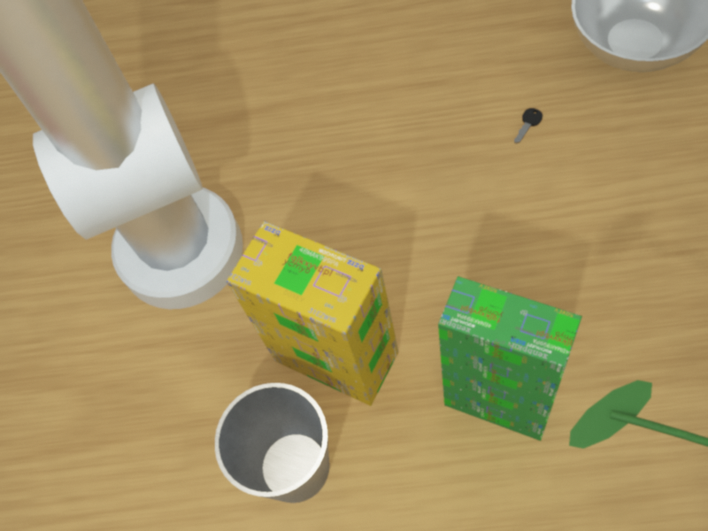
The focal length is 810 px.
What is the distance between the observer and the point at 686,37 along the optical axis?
2.715 ft

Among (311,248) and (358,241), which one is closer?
(311,248)

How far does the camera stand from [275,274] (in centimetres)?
58.2

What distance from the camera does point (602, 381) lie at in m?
0.693

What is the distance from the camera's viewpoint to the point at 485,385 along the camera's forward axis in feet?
1.990

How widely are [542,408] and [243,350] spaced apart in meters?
0.285

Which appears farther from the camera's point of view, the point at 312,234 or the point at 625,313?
the point at 312,234

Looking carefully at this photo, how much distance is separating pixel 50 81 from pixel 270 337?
0.261 meters

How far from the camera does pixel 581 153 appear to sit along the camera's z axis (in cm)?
79.7

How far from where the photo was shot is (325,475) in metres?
0.660

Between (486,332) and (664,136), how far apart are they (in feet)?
1.264

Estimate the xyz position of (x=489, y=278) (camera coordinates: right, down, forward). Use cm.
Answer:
(12.6, 1.2, 74.9)

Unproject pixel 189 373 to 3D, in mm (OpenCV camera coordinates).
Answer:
(-151, 100, 743)

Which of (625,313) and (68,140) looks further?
(625,313)

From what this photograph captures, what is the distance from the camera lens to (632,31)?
0.852 m

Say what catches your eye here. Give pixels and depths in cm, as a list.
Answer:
- cup (274,443): 69.9 cm

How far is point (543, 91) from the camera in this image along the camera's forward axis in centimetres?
83.6

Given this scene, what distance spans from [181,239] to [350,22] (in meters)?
0.349
